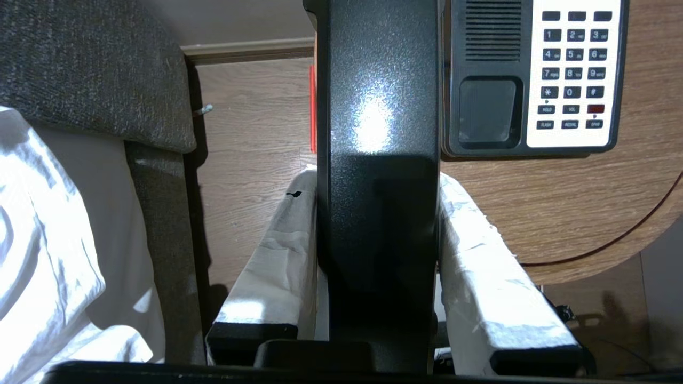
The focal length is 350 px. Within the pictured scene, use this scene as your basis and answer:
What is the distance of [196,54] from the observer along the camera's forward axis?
841 millimetres

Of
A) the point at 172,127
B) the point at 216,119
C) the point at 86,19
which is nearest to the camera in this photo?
the point at 86,19

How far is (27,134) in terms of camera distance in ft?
0.964

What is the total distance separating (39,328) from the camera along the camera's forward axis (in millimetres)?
306

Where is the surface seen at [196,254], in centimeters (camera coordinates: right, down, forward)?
(-37.1, 14.5, 87.9)

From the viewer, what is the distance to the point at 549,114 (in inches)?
12.13

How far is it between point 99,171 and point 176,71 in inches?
12.79

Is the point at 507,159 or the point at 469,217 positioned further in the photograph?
the point at 507,159

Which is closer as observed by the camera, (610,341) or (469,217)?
(469,217)

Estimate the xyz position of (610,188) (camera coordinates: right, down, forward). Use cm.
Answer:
(27.3, -1.0, 34.7)

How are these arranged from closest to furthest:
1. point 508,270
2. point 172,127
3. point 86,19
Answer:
point 508,270, point 86,19, point 172,127

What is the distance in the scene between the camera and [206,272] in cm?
87.4

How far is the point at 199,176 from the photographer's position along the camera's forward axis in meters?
0.891

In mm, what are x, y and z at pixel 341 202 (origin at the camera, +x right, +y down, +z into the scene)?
(0, 1, 87)

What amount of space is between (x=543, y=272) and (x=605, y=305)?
0.883 meters

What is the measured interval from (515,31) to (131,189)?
21.54 inches

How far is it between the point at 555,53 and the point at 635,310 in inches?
40.28

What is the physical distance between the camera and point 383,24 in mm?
85

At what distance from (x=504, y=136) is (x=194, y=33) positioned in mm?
727

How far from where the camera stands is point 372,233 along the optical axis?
88 mm

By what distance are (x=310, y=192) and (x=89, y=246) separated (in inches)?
14.74

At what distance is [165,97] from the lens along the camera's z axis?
62.2cm

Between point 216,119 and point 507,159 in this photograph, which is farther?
point 216,119
